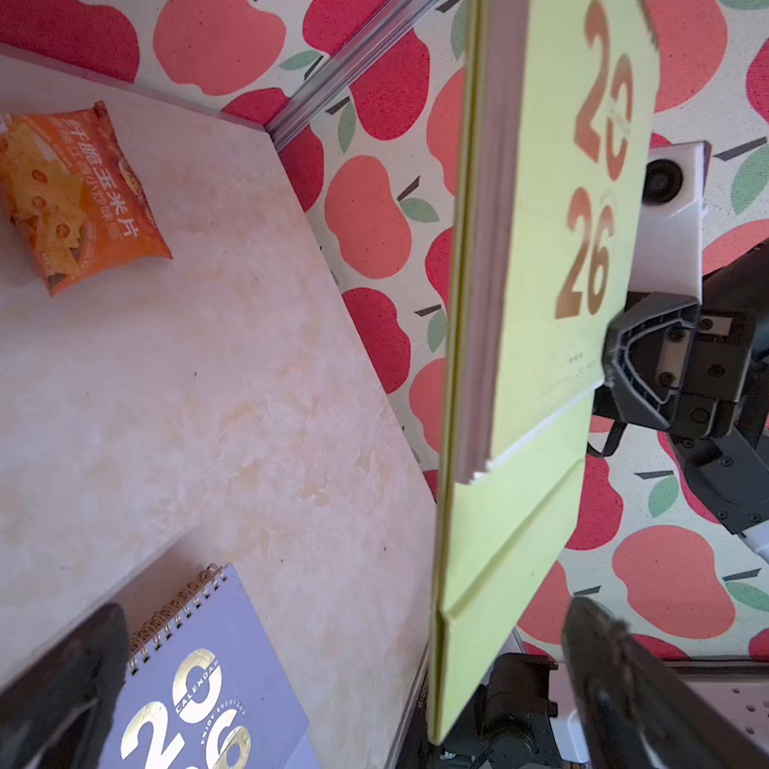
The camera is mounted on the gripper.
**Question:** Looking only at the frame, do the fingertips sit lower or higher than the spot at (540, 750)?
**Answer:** higher

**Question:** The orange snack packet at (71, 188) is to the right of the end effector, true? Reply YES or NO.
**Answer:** NO

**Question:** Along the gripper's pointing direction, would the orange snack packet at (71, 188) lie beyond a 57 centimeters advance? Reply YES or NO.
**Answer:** NO

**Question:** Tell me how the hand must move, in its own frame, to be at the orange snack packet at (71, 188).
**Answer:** 19.6 centimeters left, 6.1 centimeters up, 27.8 centimeters forward

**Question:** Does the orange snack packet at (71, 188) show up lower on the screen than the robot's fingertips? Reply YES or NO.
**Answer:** NO

